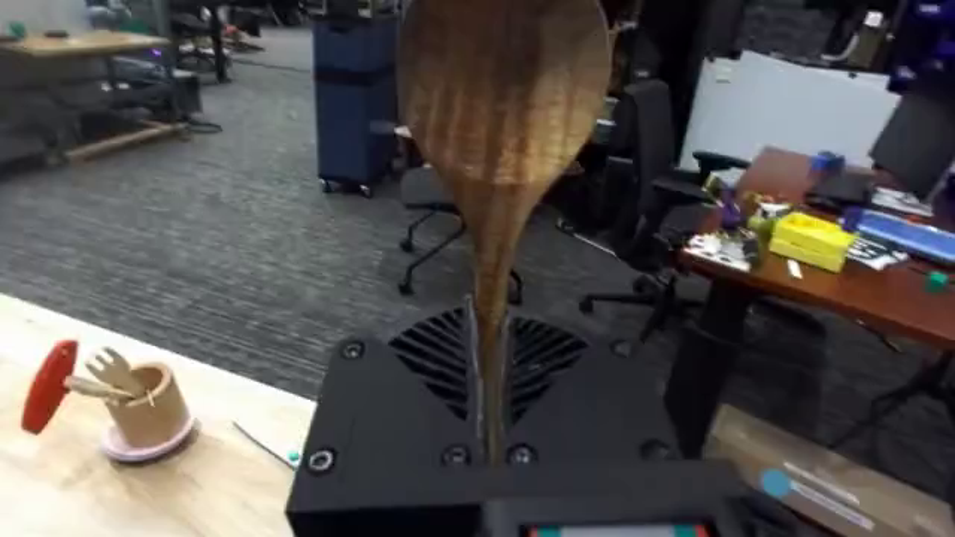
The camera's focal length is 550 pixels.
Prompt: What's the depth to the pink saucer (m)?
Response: 0.516 meters

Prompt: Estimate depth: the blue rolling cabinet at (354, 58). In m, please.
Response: 3.132 meters

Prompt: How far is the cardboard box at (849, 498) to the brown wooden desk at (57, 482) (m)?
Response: 1.952 meters

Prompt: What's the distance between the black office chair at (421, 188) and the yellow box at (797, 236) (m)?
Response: 1.565 meters

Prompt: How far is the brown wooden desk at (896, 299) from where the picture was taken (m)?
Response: 1.260 meters

